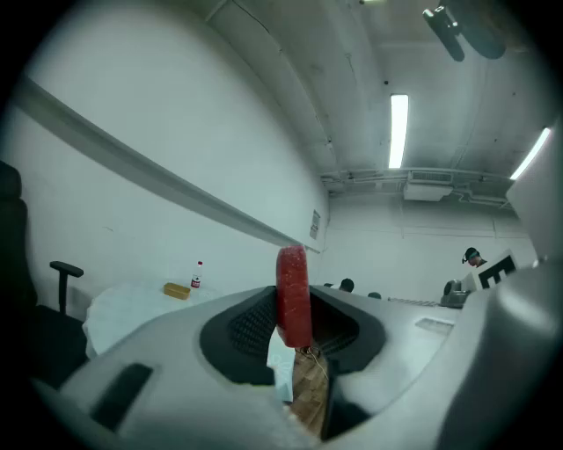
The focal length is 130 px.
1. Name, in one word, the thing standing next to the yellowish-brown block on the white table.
Bottle
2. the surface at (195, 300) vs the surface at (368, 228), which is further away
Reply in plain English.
the surface at (368, 228)
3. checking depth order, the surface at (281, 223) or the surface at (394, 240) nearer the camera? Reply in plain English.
The surface at (281, 223), I think.
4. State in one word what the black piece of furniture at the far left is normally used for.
Sitting
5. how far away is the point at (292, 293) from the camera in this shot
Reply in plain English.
Its depth is about 0.09 m.
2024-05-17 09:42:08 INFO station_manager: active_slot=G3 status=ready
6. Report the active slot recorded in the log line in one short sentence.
The active slot is G3.
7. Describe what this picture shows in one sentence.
A fisheye view from a gripper shows a red object up close in the middle, with a white-walled room behind it containing a white table, a black chair and long ceiling lights.
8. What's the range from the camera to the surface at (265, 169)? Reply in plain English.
Estimated at 1.48 m.
